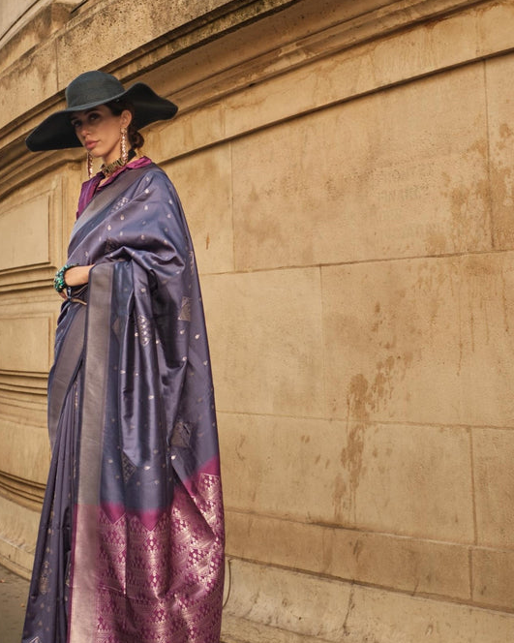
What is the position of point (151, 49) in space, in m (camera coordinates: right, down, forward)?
(-0.46, -1.18, 4.09)

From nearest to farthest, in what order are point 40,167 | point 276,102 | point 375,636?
point 375,636 < point 276,102 < point 40,167

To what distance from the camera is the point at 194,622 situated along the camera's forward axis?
2.72 metres

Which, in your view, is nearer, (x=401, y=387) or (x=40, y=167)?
(x=401, y=387)

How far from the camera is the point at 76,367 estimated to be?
2902mm

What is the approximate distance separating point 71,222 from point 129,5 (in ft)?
3.99

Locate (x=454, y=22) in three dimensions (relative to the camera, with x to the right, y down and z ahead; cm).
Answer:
(68, -103, 327)

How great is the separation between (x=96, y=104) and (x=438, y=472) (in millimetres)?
1687

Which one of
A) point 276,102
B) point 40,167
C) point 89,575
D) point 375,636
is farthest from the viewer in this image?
point 40,167

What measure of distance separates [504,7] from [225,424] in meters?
1.97

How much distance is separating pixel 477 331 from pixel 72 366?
4.47 ft

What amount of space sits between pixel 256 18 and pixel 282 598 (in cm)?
226

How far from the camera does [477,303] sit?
10.4 feet

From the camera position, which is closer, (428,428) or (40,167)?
(428,428)

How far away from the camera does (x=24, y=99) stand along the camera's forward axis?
4968 mm

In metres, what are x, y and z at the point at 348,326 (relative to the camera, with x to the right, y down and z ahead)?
(0.35, 0.02, 3.53)

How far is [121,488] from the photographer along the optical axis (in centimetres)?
271

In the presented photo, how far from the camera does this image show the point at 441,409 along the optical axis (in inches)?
128

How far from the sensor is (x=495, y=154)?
3149 millimetres

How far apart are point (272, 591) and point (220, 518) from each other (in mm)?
935

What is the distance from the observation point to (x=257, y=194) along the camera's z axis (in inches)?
155

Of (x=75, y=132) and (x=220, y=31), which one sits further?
(x=220, y=31)

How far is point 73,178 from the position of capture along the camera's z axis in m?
4.95
